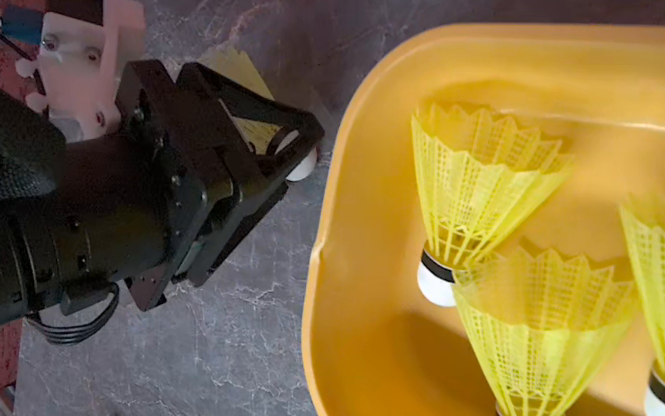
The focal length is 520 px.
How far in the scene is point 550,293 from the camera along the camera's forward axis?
0.633 ft

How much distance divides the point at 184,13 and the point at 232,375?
0.255 m

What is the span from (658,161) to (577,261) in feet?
0.151

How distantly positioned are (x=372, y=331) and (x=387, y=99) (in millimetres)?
104

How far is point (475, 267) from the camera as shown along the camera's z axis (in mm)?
218

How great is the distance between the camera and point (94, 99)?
254mm

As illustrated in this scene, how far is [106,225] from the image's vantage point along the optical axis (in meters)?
0.197

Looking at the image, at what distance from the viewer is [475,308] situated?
0.187 metres

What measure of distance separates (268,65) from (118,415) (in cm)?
31.8

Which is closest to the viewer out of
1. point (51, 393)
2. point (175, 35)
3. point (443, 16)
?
point (443, 16)

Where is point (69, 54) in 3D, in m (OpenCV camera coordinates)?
(-0.124, -0.067, 0.250)

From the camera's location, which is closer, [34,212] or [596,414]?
[34,212]

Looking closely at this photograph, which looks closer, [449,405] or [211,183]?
[211,183]

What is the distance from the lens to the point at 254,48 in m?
0.355

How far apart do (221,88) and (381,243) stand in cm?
9.9

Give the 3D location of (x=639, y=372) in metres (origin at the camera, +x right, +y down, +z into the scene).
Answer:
(0.119, 0.060, 0.201)

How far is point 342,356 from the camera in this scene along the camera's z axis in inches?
9.32

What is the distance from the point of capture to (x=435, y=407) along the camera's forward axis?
9.71 inches

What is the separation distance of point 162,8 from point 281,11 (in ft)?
0.459

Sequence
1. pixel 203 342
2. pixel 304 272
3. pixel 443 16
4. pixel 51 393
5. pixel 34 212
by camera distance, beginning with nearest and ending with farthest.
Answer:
pixel 34 212, pixel 443 16, pixel 304 272, pixel 203 342, pixel 51 393

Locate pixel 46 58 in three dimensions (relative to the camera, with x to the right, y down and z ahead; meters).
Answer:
(-0.135, -0.065, 0.250)

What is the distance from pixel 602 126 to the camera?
0.697 feet

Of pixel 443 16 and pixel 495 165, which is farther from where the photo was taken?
pixel 443 16
